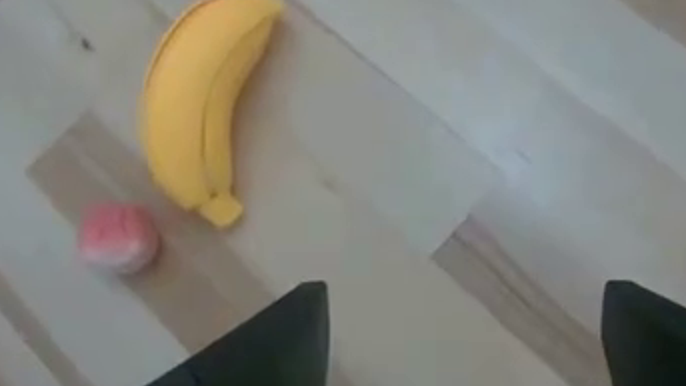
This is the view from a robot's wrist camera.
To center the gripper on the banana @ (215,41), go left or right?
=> left
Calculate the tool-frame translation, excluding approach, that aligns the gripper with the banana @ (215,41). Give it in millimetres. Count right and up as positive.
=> [-84, 23]
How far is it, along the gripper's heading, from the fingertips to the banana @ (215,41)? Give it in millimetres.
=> 158
